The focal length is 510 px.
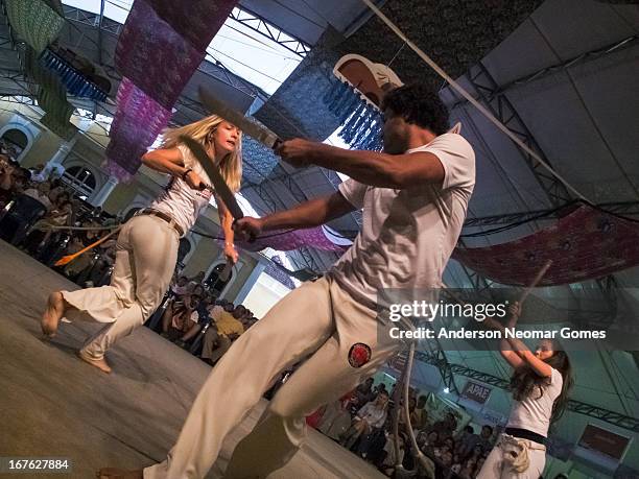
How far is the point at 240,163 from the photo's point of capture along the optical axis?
3.55 meters

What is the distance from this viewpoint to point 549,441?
1247 cm

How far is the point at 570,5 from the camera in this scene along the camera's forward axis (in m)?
7.18

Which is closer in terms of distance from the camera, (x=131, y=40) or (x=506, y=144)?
(x=131, y=40)

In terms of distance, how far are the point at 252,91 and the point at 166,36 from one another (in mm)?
8407

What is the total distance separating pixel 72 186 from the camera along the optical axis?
2795 cm

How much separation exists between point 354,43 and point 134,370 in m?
4.38

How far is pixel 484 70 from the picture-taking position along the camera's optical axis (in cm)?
942

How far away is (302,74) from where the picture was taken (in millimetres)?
8656

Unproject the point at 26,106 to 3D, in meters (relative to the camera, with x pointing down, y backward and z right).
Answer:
(-7.59, -29.41, -16.77)

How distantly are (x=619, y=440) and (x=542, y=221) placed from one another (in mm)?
5238

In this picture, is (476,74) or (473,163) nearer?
(473,163)

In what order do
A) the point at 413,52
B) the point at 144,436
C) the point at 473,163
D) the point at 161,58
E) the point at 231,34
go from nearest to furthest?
the point at 473,163 → the point at 144,436 → the point at 413,52 → the point at 161,58 → the point at 231,34

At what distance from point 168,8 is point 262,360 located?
5.76 meters

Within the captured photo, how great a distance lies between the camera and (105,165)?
16.2 meters

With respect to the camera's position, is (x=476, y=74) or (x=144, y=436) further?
(x=476, y=74)

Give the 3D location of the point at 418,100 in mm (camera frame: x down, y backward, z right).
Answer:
(-544, -2012, 386)

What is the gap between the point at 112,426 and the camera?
84.4 inches

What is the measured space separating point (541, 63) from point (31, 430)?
29.3ft

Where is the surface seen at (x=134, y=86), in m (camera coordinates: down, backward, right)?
(-2.96, -9.91, -3.58)

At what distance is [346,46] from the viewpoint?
6188mm

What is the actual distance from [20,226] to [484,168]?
9.32 metres

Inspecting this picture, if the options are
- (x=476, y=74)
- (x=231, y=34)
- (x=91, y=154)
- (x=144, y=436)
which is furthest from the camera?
(x=91, y=154)
